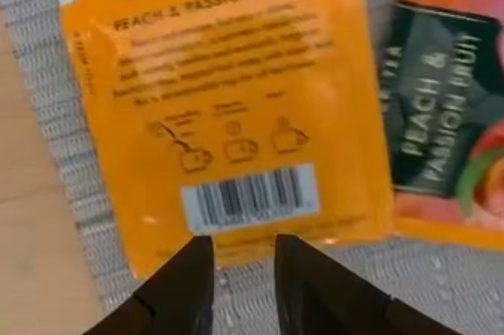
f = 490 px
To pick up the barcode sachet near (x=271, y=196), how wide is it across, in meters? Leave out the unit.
0.012
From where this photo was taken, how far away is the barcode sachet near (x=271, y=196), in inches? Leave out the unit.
4.4
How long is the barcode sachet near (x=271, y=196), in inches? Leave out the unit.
1.2
